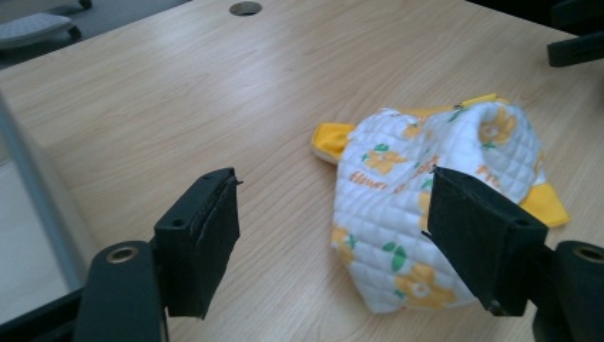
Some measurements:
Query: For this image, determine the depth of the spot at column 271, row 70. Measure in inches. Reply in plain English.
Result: Measured from the camera, the spot at column 271, row 70 is 14.0 in away.
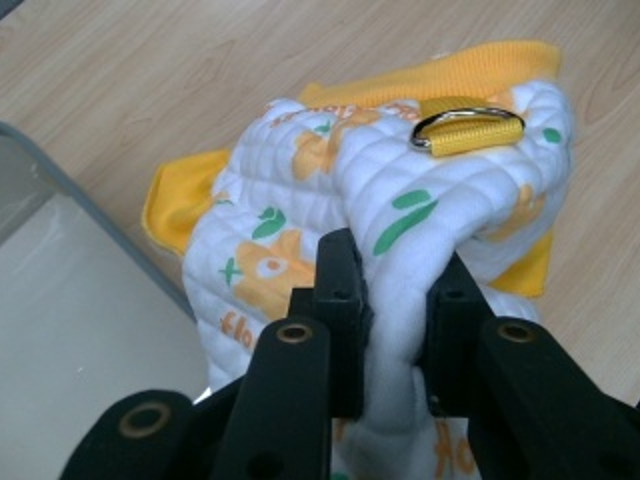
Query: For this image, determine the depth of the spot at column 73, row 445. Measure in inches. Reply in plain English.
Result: Measured from the camera, the spot at column 73, row 445 is 11.6 in away.
